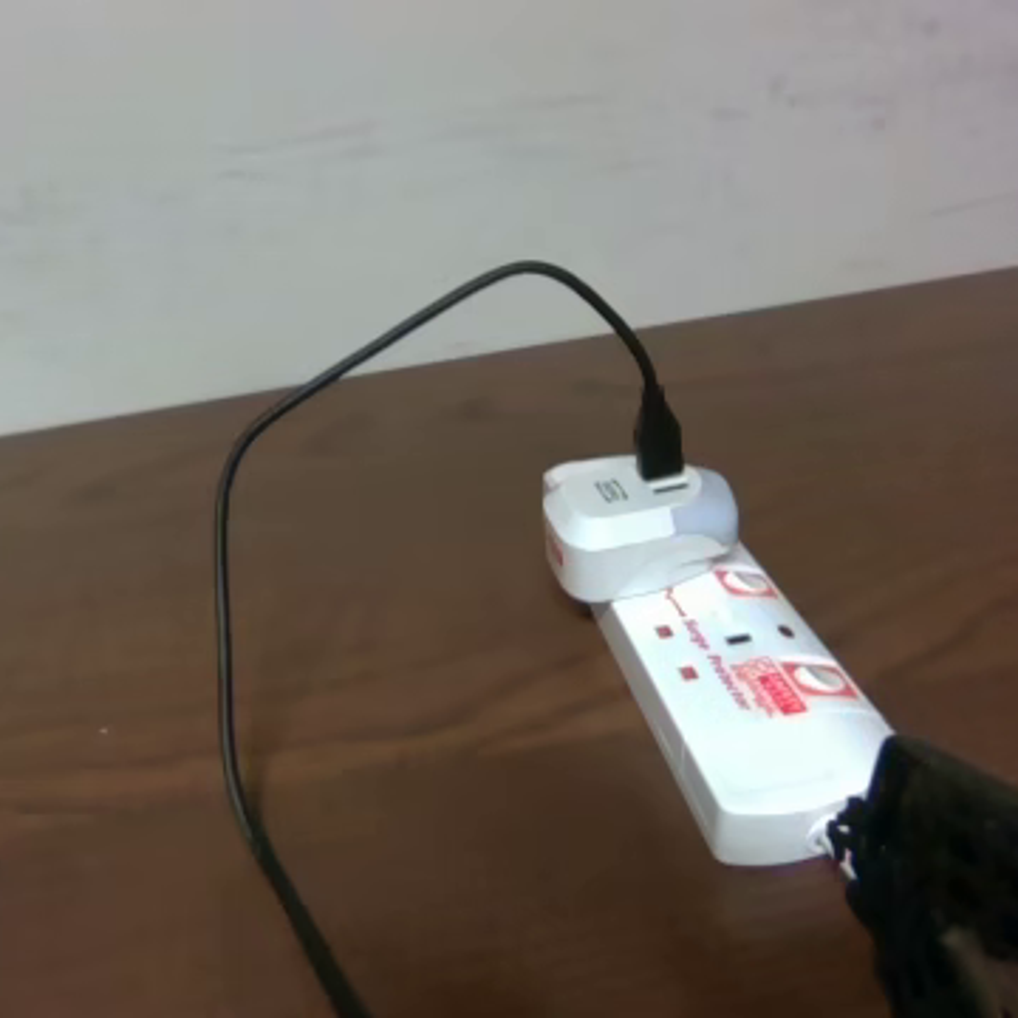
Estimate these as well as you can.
How long is the white adapter at 634,533 in reality in centimetres? Digits only.
6.9
Can you estimate how wide the white adapter at 634,533 actually is in centimetres? Digits only.
4.9
Estimate the distance between the camera and the white adapter at 634,533. Use centimetres. Digits only.
33.0
